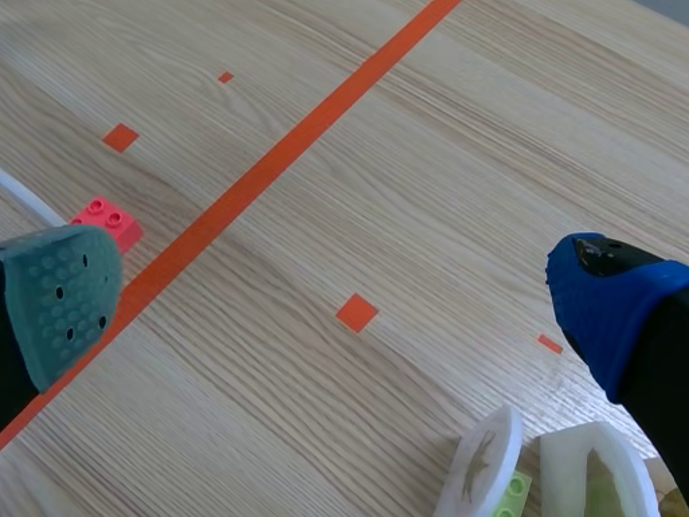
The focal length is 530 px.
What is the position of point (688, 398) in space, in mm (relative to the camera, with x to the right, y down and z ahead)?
(51, 21, 75)

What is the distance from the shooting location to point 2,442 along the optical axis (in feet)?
0.993

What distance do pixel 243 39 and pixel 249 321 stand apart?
24.2cm

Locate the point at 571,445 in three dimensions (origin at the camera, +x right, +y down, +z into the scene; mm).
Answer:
(113, 93, 256)

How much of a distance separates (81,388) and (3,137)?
0.664 feet

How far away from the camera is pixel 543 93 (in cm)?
40.5

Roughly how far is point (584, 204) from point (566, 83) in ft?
0.375

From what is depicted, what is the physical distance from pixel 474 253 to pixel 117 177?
0.252 m

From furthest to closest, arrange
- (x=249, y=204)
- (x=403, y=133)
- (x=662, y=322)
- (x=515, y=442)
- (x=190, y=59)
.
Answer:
(x=190, y=59)
(x=403, y=133)
(x=249, y=204)
(x=515, y=442)
(x=662, y=322)

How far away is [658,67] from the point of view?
41.7cm

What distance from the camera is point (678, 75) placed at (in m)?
0.413

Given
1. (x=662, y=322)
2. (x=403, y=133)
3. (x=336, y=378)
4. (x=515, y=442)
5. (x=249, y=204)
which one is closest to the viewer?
(x=662, y=322)

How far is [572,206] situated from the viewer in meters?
0.362

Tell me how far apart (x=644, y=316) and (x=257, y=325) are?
26.9 cm

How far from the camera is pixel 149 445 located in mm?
301

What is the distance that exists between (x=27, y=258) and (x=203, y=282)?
25.2 cm

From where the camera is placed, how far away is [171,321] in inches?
13.00

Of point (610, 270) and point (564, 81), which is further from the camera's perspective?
point (564, 81)

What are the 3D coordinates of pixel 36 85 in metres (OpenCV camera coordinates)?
(-0.235, -0.133, 0.410)

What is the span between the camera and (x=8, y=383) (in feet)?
0.303

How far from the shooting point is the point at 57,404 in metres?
0.310

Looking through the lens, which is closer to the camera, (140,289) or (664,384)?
(664,384)

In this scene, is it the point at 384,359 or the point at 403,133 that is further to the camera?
the point at 403,133
